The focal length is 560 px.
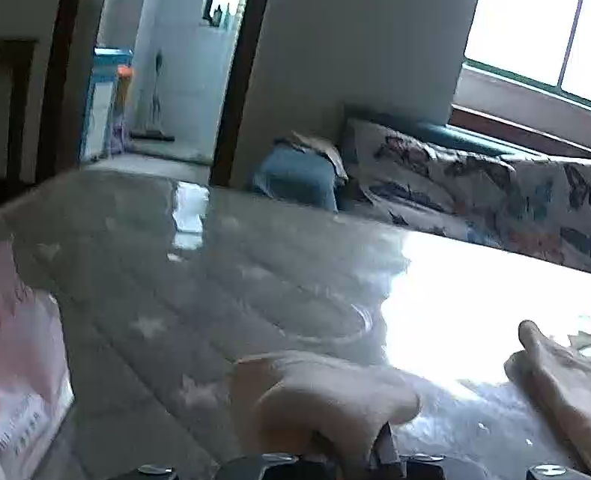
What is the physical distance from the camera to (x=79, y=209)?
0.473 meters

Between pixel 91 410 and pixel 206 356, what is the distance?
79mm

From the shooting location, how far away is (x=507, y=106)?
99.84 inches

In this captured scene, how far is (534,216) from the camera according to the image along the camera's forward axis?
6.017 feet

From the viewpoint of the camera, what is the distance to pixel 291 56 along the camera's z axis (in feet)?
6.599

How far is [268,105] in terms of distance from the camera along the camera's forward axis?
2.065 m

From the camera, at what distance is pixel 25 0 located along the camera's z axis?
1968 millimetres

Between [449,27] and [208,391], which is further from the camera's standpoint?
[449,27]

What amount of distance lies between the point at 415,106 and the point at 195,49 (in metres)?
2.543

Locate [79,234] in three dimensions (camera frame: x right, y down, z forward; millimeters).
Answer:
(-171, -7, 418)

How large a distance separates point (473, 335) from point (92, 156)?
317.5 cm

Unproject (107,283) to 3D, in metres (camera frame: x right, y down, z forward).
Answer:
(-0.123, 0.026, 0.349)

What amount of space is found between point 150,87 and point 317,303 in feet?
13.699

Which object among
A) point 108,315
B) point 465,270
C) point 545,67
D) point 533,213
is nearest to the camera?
point 108,315

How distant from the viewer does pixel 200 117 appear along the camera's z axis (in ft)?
13.674

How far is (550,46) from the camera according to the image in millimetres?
2550

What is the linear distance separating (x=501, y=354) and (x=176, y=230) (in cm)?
28.2

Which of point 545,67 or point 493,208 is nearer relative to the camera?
point 493,208

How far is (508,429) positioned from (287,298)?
0.175 meters

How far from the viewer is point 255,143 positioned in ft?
6.921

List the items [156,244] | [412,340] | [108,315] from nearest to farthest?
1. [108,315]
2. [412,340]
3. [156,244]

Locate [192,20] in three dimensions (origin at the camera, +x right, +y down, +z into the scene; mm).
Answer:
(-808, -1694, 4000)

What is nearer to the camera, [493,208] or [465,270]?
[465,270]
